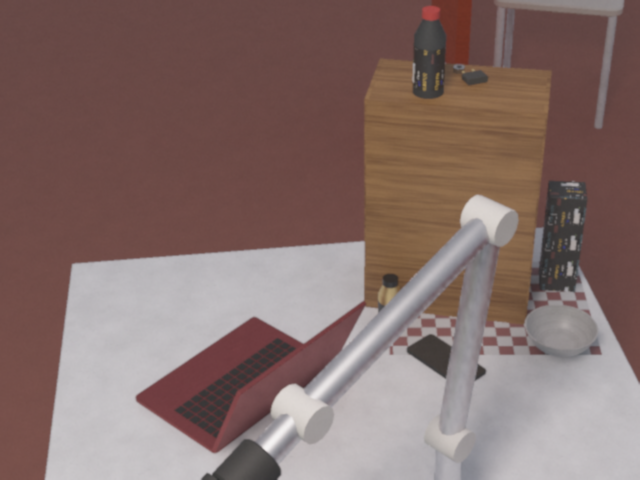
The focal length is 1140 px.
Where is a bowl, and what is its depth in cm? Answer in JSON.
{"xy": [561, 330], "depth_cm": 216.2}
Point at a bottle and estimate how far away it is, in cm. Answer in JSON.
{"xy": [429, 56], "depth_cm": 194.0}
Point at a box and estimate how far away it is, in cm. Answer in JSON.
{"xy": [562, 235], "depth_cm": 219.9}
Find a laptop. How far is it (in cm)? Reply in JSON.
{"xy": [234, 365], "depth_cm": 208.8}
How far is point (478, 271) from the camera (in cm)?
154.1
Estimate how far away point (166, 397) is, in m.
2.02
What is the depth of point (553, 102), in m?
4.29
